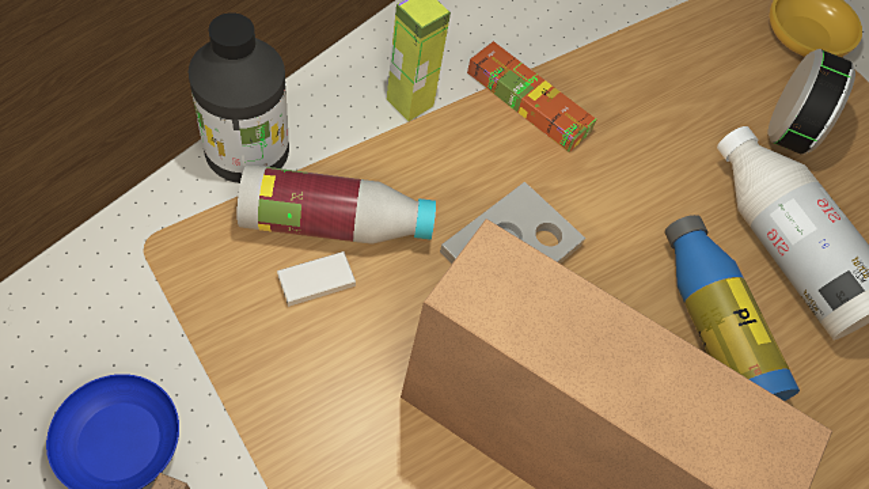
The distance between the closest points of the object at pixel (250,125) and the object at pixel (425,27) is 9.3 centimeters.
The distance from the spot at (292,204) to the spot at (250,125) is 6.3 centimeters.
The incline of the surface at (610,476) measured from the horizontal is 90 degrees.
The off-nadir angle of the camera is 30 degrees.
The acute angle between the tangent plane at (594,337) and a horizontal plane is 0 degrees.
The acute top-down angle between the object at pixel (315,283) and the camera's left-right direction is 22 degrees.
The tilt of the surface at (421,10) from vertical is 90 degrees.
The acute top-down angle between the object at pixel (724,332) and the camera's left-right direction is 74 degrees.
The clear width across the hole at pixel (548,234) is 2.2 centimeters.
